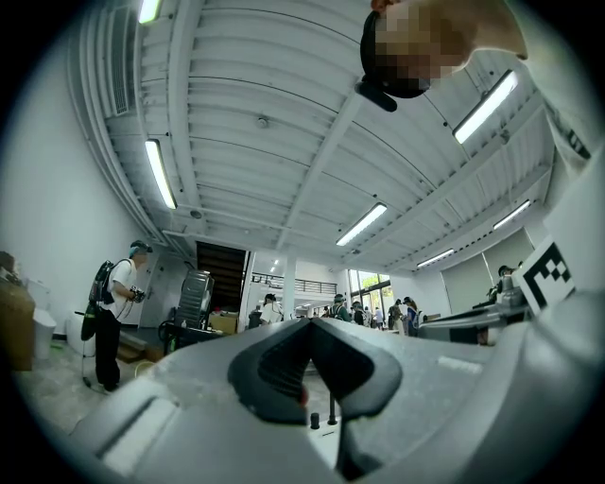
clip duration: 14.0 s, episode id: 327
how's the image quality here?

Strong fisheye distortion, dark vignetted corners

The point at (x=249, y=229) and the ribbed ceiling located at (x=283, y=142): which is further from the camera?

The point at (x=249, y=229) is deeper.

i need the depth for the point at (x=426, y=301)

Somewhere near 3.97 m.

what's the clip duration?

14.0 s

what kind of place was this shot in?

Large indoor workspace, warehouse-like

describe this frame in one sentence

A fisheye view past dark gripper jaws into a large white room, with a blurred-out face leaning in at the top right, a person with a backpack standing at left, and more people in the background.

